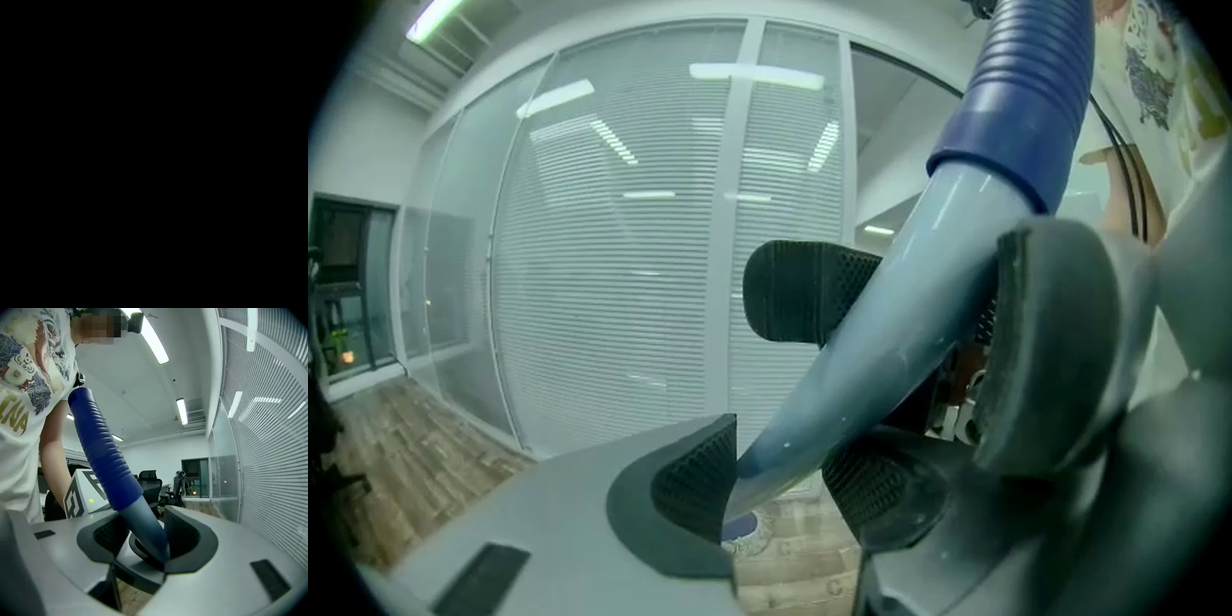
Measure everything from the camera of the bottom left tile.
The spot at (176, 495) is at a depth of 206.9cm.
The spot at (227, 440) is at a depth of 145.9cm.
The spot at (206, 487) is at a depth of 378.2cm.
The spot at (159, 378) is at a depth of 203.5cm.
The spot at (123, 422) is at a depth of 373.9cm.
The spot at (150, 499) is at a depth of 141.9cm.
